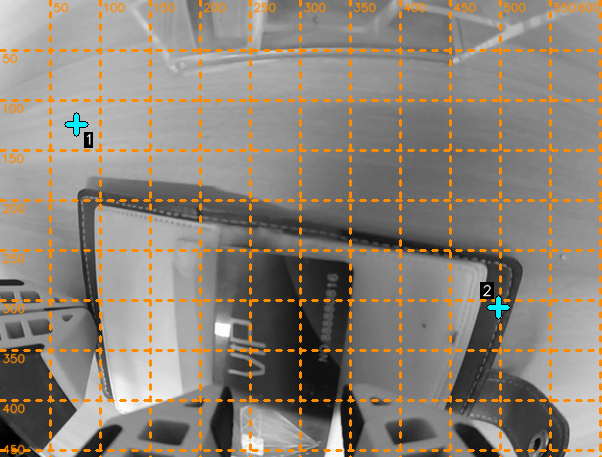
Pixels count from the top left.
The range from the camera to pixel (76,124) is 4.4 inches.
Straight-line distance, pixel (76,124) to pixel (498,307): 6.7 inches.
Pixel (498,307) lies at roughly 3.5 inches from the camera.
